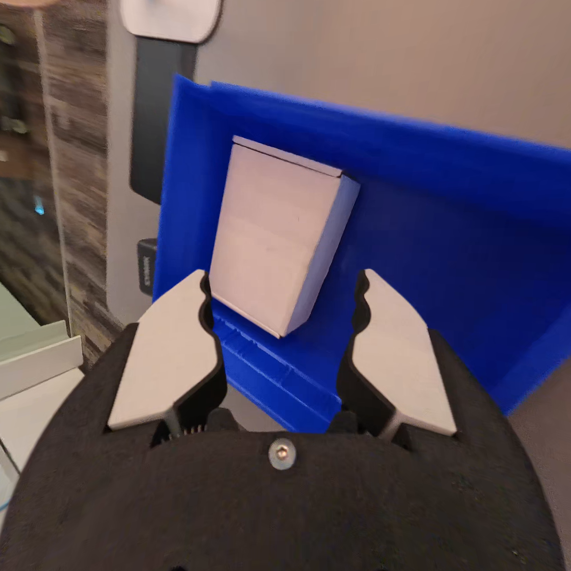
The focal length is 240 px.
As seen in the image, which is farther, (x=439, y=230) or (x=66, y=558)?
(x=439, y=230)

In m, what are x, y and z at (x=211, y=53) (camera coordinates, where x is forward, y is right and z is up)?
(0.262, -0.081, 0.253)

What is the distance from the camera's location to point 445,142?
0.361 feet

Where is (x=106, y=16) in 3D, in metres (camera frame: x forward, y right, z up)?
(1.294, -0.969, 1.454)

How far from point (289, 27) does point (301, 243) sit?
0.660 feet

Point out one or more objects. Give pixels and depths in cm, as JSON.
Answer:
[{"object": "blue bin", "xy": [432, 247], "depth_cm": 20.0}]

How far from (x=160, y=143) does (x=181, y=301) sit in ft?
1.086

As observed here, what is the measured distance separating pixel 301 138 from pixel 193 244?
14.2 centimetres

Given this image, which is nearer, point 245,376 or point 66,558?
point 66,558

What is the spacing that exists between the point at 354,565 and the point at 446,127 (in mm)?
142

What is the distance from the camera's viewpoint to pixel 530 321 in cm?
16.0

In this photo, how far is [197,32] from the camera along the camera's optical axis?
0.849ft

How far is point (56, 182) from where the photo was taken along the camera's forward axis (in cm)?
202.6

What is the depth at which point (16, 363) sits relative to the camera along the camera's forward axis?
2192mm

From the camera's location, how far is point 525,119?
161 mm

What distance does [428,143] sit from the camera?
0.117 m

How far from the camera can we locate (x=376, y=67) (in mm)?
194

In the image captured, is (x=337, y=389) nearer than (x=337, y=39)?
Yes
